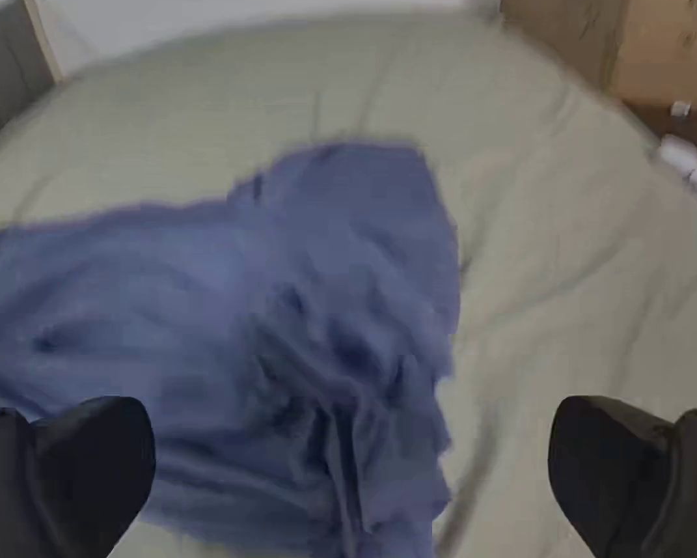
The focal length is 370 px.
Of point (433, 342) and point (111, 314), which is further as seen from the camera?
point (111, 314)

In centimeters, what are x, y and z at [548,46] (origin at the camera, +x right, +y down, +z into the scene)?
(42.0, -46.7, 58.8)

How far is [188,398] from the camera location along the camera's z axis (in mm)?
253

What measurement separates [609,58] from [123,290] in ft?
2.453

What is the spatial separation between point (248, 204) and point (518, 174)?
0.998 feet

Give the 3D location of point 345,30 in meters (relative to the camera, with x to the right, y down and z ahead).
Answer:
(-0.007, -0.628, 0.799)

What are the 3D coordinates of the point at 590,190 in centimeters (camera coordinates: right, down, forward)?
(28.4, -9.5, 36.4)

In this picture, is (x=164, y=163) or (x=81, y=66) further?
(x=81, y=66)

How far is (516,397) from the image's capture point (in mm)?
239

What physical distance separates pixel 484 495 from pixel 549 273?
0.196m

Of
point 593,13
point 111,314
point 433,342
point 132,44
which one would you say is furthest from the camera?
point 132,44

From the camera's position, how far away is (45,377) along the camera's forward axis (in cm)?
24.6

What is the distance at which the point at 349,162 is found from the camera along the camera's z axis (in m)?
0.385

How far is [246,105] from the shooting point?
543mm

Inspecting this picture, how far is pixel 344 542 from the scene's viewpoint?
0.601ft

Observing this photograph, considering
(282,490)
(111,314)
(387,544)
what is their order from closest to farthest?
(387,544) < (282,490) < (111,314)

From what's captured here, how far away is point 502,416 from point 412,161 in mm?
275

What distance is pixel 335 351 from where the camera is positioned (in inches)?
10.51

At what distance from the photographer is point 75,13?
30.13 inches

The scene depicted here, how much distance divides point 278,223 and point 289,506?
0.242m

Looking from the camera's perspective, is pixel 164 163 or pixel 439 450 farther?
pixel 164 163

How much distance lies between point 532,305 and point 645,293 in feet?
0.409

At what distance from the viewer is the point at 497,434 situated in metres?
0.224
